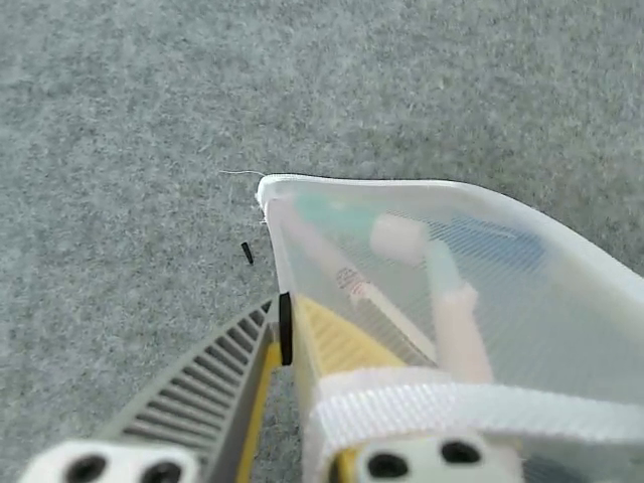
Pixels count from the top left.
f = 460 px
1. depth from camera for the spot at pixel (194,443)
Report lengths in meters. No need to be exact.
0.08m
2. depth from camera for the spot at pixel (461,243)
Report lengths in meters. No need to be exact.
0.25m
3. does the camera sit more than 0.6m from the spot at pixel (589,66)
no
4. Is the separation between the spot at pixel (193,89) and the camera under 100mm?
no
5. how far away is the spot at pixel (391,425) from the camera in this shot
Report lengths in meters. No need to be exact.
0.08m
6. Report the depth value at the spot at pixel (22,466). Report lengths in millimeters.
221mm
